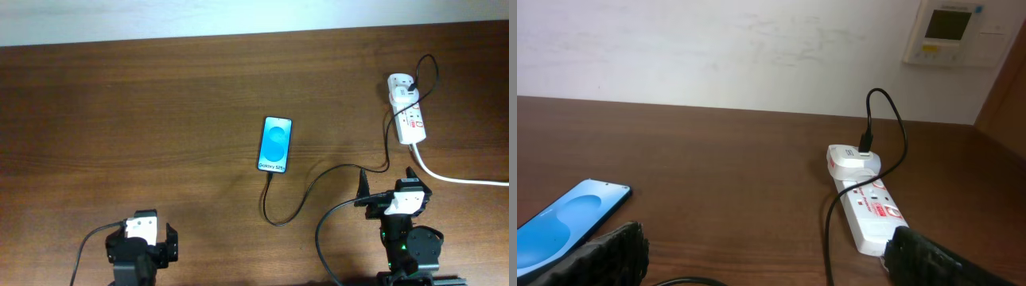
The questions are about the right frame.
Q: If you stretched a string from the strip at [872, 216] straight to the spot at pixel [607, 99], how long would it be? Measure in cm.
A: 61.6 cm
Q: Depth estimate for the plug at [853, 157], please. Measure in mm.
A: 360 mm
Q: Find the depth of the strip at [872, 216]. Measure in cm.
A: 30.9 cm
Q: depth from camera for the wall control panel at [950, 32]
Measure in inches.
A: 20.9 in
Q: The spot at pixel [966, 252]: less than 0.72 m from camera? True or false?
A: True
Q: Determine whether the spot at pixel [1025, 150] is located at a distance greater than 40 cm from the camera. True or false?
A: True
